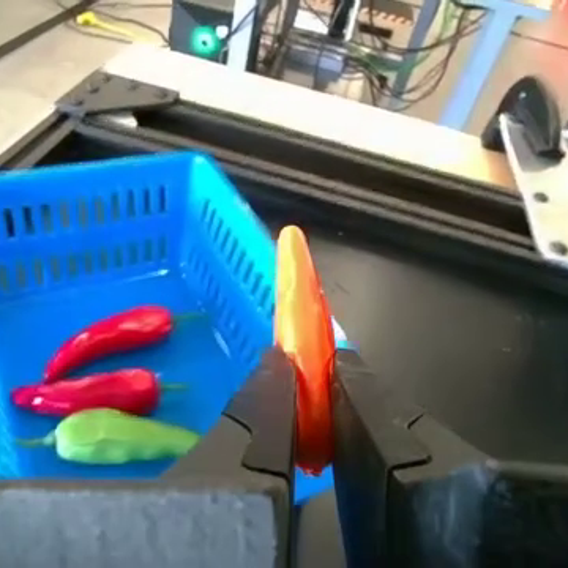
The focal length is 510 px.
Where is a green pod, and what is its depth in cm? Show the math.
Position in the image: (103, 436)
Edges: (108, 409), (108, 464)
Apparent size = 464 - 409 = 55 px
Real size ≈ 1.9 cm
Depth = focal length · real size / apparent size = 510 · 1.9 / 55 = 17.6 cm
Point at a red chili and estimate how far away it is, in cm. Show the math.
Position in the image: (127, 388)
Edges: (11, 393), (161, 390)
Apparent size = √((161 - 11)² + (393 - 390)²) = 150 px
Real size ≈ 5.5 cm
Depth = focal length · real size / apparent size = 510 · 5.5 / 150 = 18.7 cm
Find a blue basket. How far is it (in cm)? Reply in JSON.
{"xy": [60, 245], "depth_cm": 22.0}
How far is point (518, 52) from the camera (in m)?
2.85
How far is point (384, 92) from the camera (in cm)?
224.9
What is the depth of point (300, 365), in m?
0.10
